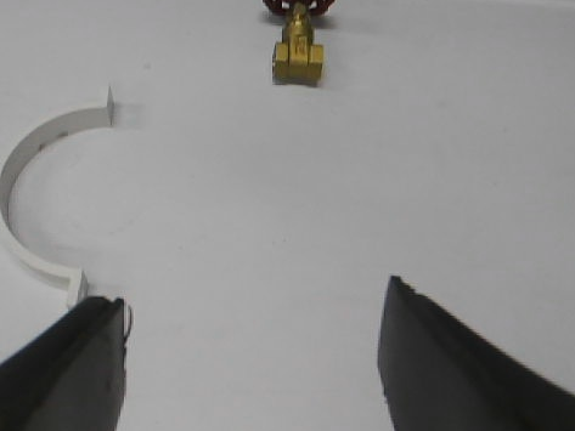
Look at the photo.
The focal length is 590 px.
Operator: Is it pixel <456, 86> or pixel <16, 196> that's farther from the camera?
a) pixel <456, 86>
b) pixel <16, 196>
Robot: a
Operator: How far is pixel <511, 414> from pixel <506, 240>?
a) 321 mm
b) 226 mm
Robot: a
Operator: What's the length of the vector from pixel <404, 152> to pixel <494, 409>?
a) 337 mm
b) 733 mm
c) 155 mm
d) 1594 mm
Robot: a
Operator: I need to know if pixel <96, 220> is closer than 900 mm to the camera.
a) Yes
b) No
Robot: a
Operator: Between pixel <494, 409> and pixel <404, 152>, which is at greater depth?
a) pixel <494, 409>
b) pixel <404, 152>
Robot: b
Operator: Where along the depth axis is pixel <511, 414>, counting from the camera?
a) 78 mm
b) 38 mm
c) 318 mm
d) 157 mm
Robot: a
Operator: From where this photo was taken, how far away is pixel <506, 240>?
a) 380 mm
b) 706 mm
Robot: a
